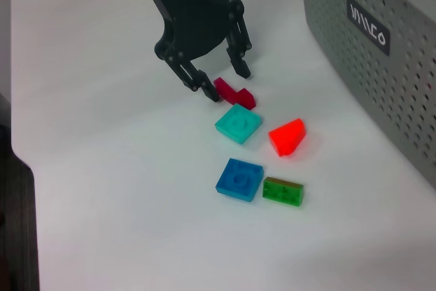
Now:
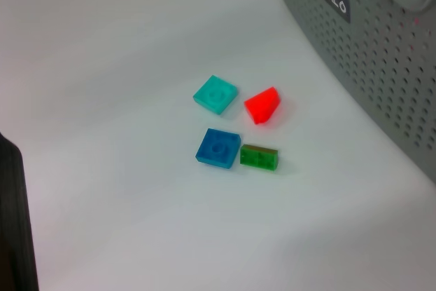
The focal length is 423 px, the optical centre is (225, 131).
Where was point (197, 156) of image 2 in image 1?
[217, 187]
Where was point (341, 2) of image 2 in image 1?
[381, 34]
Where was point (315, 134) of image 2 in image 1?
[344, 170]
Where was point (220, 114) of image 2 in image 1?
[242, 144]
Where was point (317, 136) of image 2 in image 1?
[345, 172]
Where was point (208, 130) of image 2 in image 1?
[230, 160]
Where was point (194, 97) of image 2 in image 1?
[216, 125]
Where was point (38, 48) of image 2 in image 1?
[59, 68]
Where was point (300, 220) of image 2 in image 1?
[327, 262]
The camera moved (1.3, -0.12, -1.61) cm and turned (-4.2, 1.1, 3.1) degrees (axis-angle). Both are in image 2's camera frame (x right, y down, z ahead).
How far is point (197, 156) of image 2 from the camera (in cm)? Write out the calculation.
In image 1: (217, 187)
Lens distortion: small
Without the rotation = (217, 187) rotated by (4.2, -1.1, -3.1) degrees = (211, 156)
Shift in x = 211 - 197 = 14 px
Pixels from centre = 211 - 225 = -14 px
Depth = (focal length × move right - pixels from centre × move ahead) / shift = (423 × 1.3 - (-14) × (-1.61)) / 14 = (549.9 - 22.54) / 14 = 527.36 / 14 = 37.7 cm
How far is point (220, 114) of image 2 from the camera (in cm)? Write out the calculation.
In image 1: (242, 144)
Lens distortion: small
Without the rotation = (242, 144) rotated by (4.2, -1.1, -3.1) degrees = (234, 112)
Shift in x = 234 - 220 = 14 px
Pixels from centre = 234 - 225 = 9 px
Depth = (focal length × move right - pixels from centre × move ahead) / shift = (423 × 1.3 - 9 × (-1.61)) / 14 = (549.9 - (-14.49)) / 14 = 564.39 / 14 = 40.3 cm
